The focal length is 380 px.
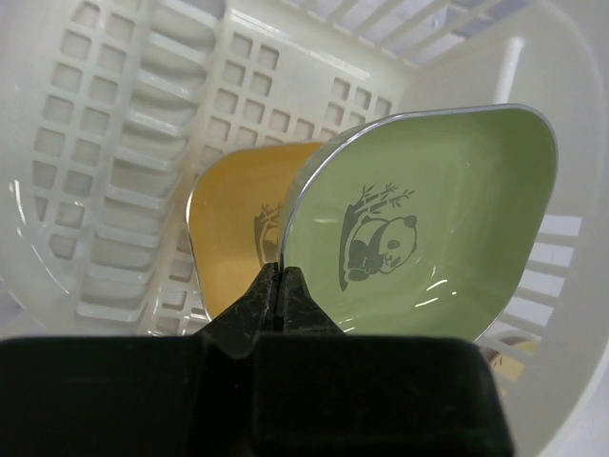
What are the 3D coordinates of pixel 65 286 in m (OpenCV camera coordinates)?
(-0.161, 0.037, 0.256)

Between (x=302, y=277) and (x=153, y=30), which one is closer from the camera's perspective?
(x=302, y=277)

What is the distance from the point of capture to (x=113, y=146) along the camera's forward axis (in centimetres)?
26.0

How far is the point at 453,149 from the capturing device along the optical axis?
19.0 cm

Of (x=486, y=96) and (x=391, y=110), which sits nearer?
(x=486, y=96)

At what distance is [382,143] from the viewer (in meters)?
0.170

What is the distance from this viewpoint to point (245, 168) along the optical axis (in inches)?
11.27

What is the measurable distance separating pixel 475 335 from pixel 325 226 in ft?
0.363

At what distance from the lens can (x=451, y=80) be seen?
0.274 metres

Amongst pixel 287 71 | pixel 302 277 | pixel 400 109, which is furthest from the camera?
pixel 400 109

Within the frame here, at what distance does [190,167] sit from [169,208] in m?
0.034

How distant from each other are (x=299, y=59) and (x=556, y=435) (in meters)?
0.307

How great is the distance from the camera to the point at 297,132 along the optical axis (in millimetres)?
308

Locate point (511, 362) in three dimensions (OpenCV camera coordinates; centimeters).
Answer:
(15.0, 9.1, 26.0)

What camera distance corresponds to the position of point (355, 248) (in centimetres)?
19.1

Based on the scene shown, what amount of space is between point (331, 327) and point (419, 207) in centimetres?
13.1

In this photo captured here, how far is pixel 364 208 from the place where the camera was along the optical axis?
18.3 cm

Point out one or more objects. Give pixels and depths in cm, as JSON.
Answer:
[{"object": "yellow-orange plate", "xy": [228, 224], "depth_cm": 28.4}, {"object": "green plate", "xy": [428, 238], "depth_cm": 21.1}]
